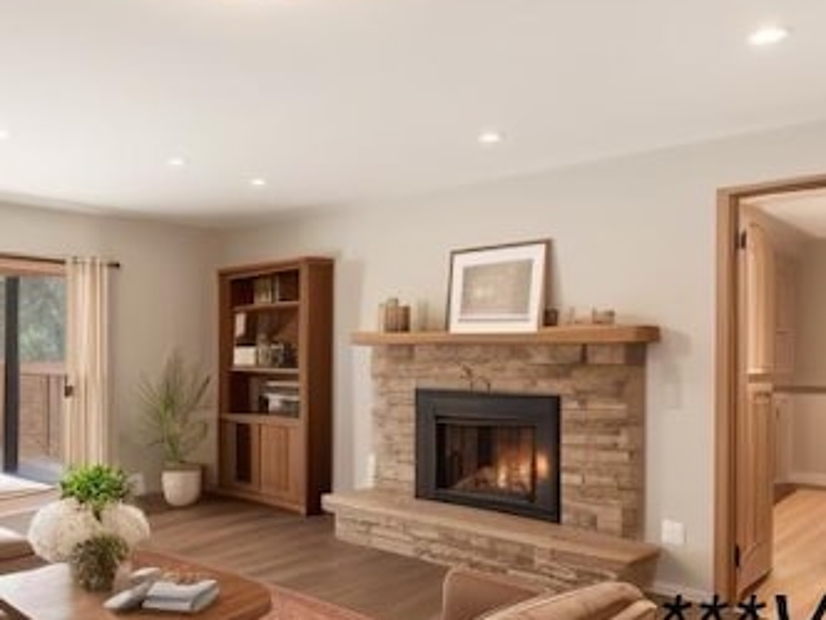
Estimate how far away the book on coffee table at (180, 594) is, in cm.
279.2
